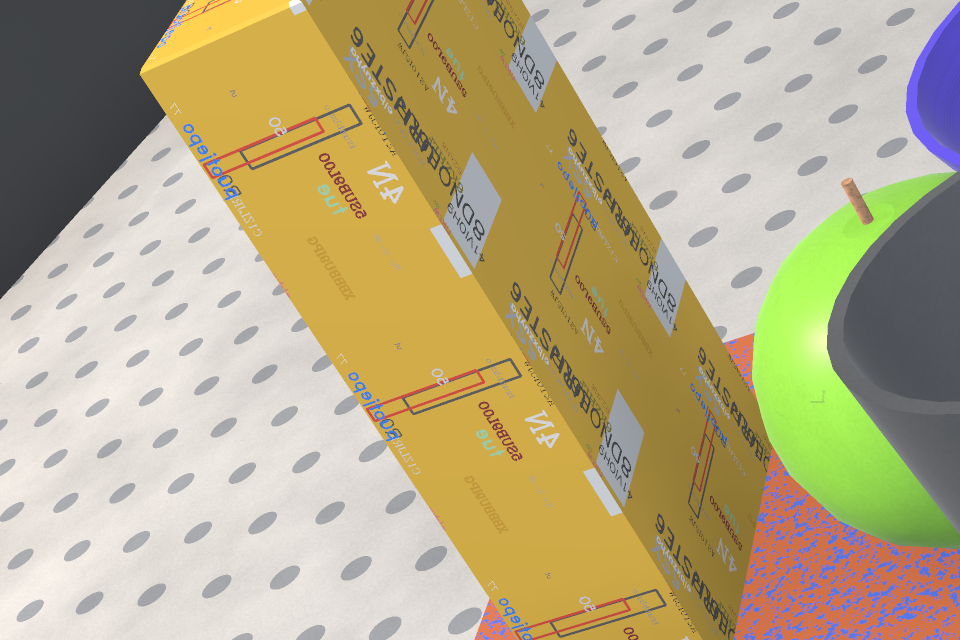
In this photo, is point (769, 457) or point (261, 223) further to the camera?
point (769, 457)

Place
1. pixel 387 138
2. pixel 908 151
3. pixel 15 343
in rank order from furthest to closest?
pixel 15 343 → pixel 908 151 → pixel 387 138

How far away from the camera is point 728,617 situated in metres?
0.569

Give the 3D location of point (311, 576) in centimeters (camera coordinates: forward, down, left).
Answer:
(69.6, 6.9, 4.5)

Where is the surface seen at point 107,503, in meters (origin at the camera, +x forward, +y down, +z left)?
(0.805, 0.057, 0.115)

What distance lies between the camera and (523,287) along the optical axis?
532 millimetres

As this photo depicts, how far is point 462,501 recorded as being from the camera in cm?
54.6

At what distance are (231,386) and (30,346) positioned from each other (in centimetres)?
15.4

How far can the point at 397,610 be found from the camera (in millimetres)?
658

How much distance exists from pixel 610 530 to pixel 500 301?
5.7 centimetres

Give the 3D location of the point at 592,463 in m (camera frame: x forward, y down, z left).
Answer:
(0.533, 0.029, -0.023)

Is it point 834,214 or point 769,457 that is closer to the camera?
point 834,214

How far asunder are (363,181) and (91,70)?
1.938ft

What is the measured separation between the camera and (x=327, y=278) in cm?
52.1

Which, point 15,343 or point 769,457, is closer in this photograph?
point 769,457

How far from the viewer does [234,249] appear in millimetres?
930

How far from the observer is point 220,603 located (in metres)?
0.711

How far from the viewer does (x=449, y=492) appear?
545 mm

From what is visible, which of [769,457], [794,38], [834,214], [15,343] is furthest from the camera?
[15,343]

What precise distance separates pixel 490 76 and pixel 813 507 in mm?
128

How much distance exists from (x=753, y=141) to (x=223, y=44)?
12.21 inches

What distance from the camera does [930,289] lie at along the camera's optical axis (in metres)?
0.454

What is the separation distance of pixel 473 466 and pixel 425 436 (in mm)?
12
